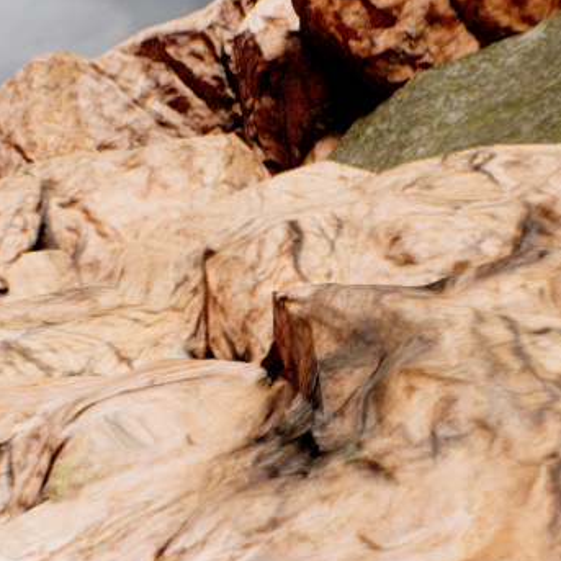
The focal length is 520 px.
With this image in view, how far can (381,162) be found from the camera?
2983 cm

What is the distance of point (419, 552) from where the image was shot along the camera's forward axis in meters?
4.68

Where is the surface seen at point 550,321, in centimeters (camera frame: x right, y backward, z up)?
(459, -839, -70)

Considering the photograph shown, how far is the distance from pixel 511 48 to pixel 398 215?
24383 millimetres

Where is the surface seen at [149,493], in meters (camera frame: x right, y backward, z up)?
(-2.14, -8.65, -3.56)

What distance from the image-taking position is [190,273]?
60.7ft

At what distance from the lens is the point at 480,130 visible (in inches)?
996

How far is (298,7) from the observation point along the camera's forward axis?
127ft

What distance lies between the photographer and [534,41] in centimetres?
2972

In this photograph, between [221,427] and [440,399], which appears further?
[221,427]

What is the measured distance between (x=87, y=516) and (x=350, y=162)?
28141 mm

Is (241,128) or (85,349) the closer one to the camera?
(85,349)

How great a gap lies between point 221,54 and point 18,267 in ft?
117

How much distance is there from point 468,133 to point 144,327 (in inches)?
729

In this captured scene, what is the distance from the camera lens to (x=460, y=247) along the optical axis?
11.5m

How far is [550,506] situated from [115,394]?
8989 millimetres

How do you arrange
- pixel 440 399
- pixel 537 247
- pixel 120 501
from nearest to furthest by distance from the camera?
pixel 440 399, pixel 120 501, pixel 537 247

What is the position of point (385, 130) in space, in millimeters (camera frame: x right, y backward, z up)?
(6710, -33269, 9222)

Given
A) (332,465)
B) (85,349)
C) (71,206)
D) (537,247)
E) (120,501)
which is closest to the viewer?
(332,465)

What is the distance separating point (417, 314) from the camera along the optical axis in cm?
885

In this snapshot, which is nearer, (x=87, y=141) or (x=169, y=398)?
(x=169, y=398)

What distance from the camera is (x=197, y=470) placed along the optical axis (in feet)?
29.7

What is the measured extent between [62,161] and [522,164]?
2870cm
